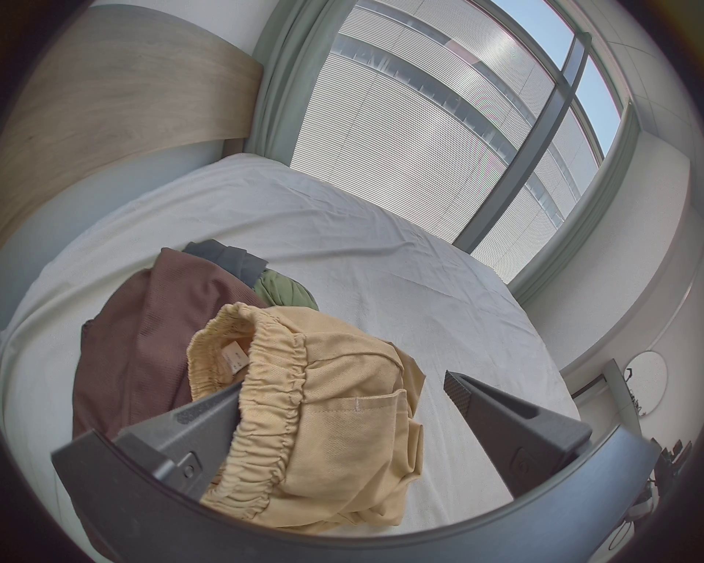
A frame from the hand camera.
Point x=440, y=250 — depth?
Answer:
The depth is 93.7 centimeters.
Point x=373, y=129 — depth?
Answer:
The depth is 86.9 centimeters.
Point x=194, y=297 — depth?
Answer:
The depth is 17.3 centimeters.
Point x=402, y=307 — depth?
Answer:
The depth is 43.6 centimeters.
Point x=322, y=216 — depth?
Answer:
The depth is 59.2 centimeters.
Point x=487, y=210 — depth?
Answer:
The depth is 114.7 centimeters.
